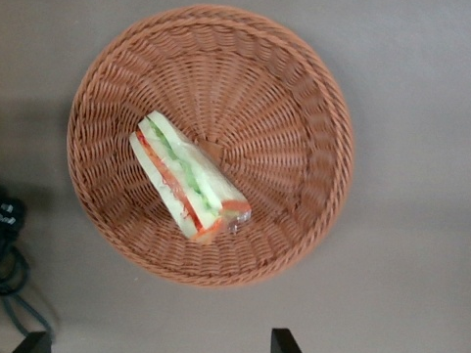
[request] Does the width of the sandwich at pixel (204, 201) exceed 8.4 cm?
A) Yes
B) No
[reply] B
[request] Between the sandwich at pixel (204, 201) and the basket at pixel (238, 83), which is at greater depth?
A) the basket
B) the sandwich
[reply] A
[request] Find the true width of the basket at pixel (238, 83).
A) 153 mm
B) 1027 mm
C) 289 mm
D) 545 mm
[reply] C
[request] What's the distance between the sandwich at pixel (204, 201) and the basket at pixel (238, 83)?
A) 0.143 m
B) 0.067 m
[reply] A
